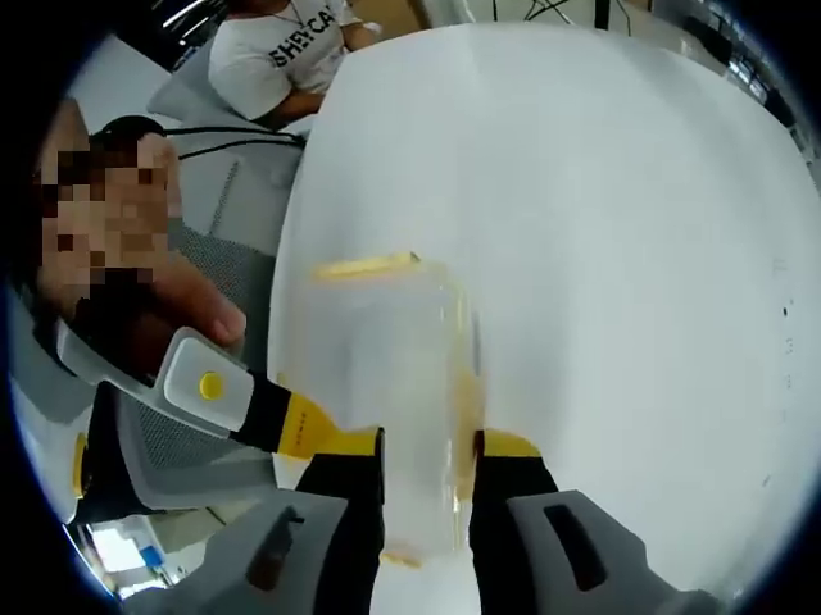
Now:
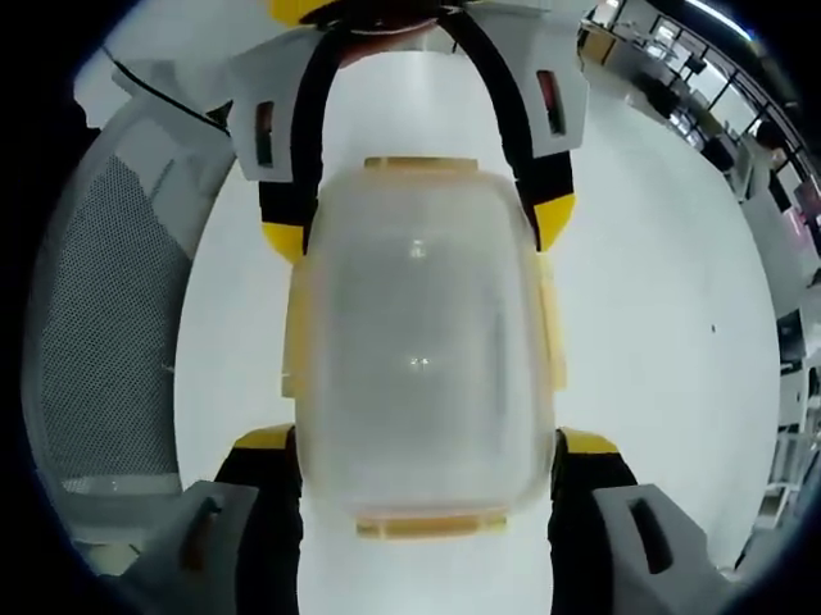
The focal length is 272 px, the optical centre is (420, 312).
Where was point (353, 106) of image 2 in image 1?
[404, 94]
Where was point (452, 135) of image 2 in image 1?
[506, 112]
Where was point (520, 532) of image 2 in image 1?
hidden
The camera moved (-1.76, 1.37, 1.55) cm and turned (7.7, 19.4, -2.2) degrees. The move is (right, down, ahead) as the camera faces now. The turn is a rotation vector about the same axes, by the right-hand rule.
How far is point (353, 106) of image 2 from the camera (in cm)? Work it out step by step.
In image 1: (404, 94)
Lens distortion: too large to triangulate
Depth by eye ≈ 24.7 cm
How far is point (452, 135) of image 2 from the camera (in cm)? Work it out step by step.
In image 1: (506, 112)
Lens distortion: too large to triangulate
Depth by eye ≈ 23.3 cm
